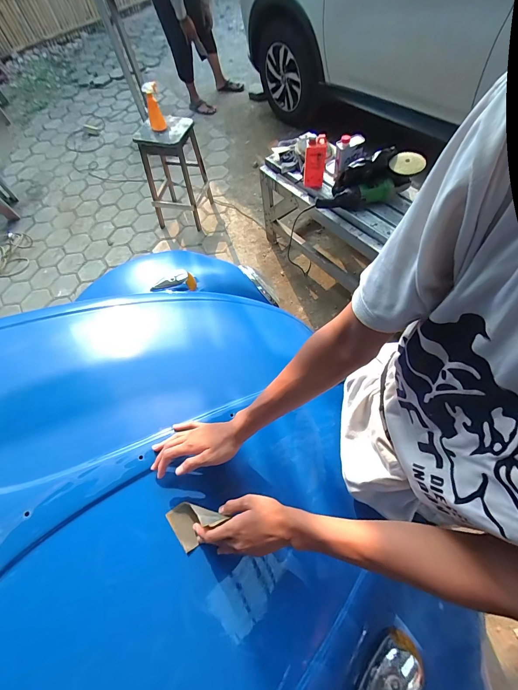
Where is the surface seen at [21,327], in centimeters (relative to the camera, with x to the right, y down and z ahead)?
(-57.6, -4.2, 69.9)

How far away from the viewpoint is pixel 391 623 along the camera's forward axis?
54.1 cm

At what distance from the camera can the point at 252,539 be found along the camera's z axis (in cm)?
42.4

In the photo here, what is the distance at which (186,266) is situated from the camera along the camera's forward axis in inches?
39.45

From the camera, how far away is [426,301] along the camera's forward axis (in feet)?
0.879

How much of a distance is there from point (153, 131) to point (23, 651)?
1.980 metres

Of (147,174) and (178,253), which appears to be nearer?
(178,253)

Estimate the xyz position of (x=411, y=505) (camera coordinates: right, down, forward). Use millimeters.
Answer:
(245, 259, 465)

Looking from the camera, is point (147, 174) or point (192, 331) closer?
point (192, 331)

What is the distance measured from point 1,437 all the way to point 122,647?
15.95 inches

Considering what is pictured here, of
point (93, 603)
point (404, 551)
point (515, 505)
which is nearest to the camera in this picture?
point (515, 505)

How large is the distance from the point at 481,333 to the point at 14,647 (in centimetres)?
67.9

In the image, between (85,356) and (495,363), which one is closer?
(495,363)

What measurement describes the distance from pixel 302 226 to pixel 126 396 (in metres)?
1.710

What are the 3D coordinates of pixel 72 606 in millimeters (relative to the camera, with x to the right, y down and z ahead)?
(-268, 377, 416)

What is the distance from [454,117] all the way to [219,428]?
2386 mm

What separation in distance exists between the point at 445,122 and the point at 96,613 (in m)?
2.616

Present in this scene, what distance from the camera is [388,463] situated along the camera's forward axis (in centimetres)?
46.9

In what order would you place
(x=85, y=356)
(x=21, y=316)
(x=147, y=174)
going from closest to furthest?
(x=85, y=356), (x=21, y=316), (x=147, y=174)

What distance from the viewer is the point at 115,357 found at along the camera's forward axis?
25.96 inches

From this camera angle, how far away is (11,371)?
2.068 ft

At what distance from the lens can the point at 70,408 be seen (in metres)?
0.576

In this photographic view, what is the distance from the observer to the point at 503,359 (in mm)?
219
